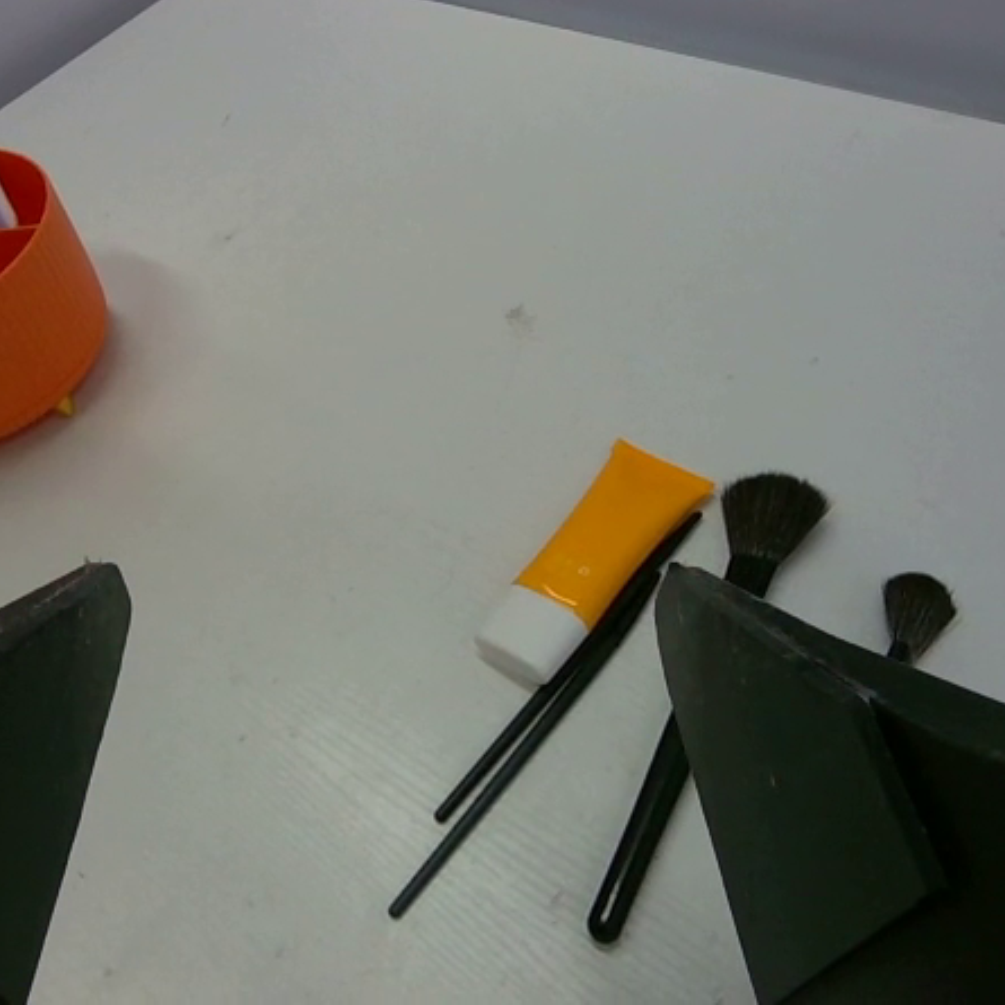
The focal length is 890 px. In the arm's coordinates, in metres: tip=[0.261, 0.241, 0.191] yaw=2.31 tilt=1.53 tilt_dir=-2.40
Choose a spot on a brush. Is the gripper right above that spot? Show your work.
Brush: pixel (918, 599)
Spot straight below the gripper: (482, 875)
Offset right in the picture ~ 0.165 m
Offset up in the picture ~ 0.085 m
Picture right, in the arm's axes = (cos(yaw), sin(yaw)) = (cos(2.31), sin(2.31)) = (-0.674, 0.739)
Picture up, in the arm's axes = (-sin(yaw), cos(yaw)) = (-0.739, -0.674)
Move = offset right * picture right + offset up * picture up = 0.165 * (-0.674, 0.739) + 0.085 * (-0.739, -0.674) = (-0.174, 0.065) m
Target = tip + move = (0.261, 0.241) + (-0.174, 0.065) = (0.087, 0.306) m
Length of the move = sqrt((-0.174)**2 + 0.065**2) = 0.186 m
Lined up (within 0.02 m)? 0.186 >= 0.02, so no
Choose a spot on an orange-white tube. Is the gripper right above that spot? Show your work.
Orange-white tube: pixel (642, 495)
Spot straight below the gripper: (482, 875)
Offset right in the picture ~ 0.076 m
Offset up in the picture ~ 0.140 m
Picture right, in the arm's axes = (cos(yaw), sin(yaw)) = (cos(2.31), sin(2.31)) = (-0.674, 0.739)
Picture up, in the arm's axes = (-sin(yaw), cos(yaw)) = (-0.739, -0.674)
Move = offset right * picture right + offset up * picture up = 0.076 * (-0.674, 0.739) + 0.140 * (-0.739, -0.674) = (-0.155, -0.038) m
Target = tip + move = (0.261, 0.241) + (-0.155, -0.038) = (0.106, 0.203) m
Length of the move = sqrt((-0.155)**2 + (-0.038)**2) = 0.160 m
Lined up (within 0.02 m)? 0.160 >= 0.02, so no
